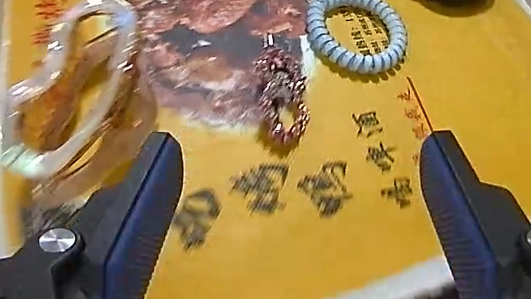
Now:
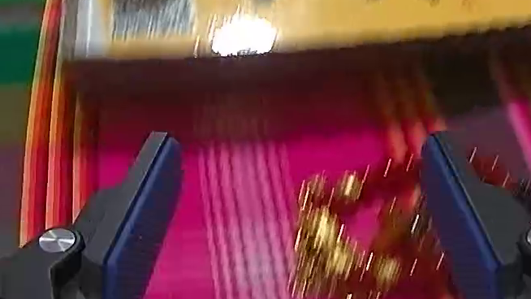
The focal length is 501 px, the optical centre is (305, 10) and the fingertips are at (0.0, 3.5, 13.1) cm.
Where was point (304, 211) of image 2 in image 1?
out of view
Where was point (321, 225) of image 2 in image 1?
out of view
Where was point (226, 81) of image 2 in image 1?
out of view
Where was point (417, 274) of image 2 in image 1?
out of view
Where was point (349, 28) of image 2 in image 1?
[299, 272]
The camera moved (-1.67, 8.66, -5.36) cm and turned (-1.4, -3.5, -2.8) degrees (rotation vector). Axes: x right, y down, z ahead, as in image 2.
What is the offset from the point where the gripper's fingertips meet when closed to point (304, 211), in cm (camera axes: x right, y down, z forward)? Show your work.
In image 1: out of view, so can't triangulate
Estimated depth ~ 16.8 cm
Right of the camera ~ 0.0 cm
Down from the camera ~ 7.1 cm
From the fingertips = (right, down, depth) - fingertips = (0.0, 7.1, 16.8) - (0.0, 3.5, 13.1) = (0.0, 3.6, 3.7) cm
Between the fingers? no
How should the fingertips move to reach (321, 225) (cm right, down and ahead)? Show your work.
In image 1: out of view, so can't triangulate
Estimated depth ~ 16.0 cm
Right of the camera ~ 0.6 cm
Down from the camera ~ 7.3 cm
From the fingertips = (right, down, depth) - fingertips = (0.6, 7.3, 16.0) - (0.0, 3.5, 13.1) = (0.6, 3.8, 2.9) cm
Between the fingers? no
